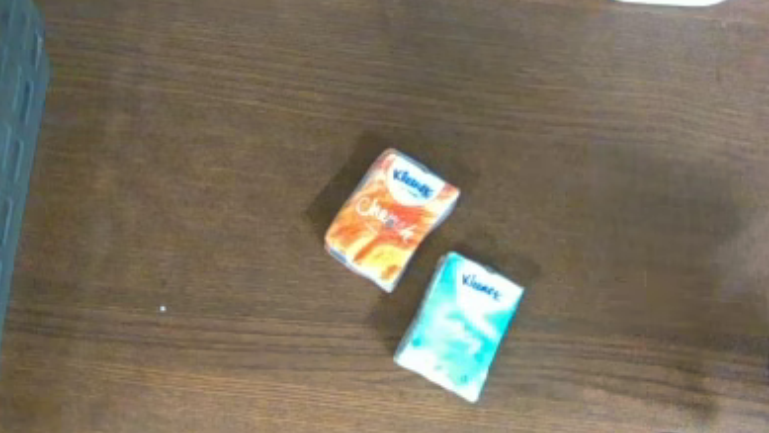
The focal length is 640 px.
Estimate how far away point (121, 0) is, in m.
0.45
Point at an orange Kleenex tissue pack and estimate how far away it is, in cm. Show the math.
Position in the image: (398, 206)
Edges: (354, 269), (425, 169)
Apparent span = √((425 − 354)² + (269 − 169)²) = 123 px
Actual span ≈ 7.8 cm
Distance = focal length × actual span / apparent span = 640 × 7.8 / 123 = 40.6 cm
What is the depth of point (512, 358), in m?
0.41
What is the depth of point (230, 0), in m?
0.45
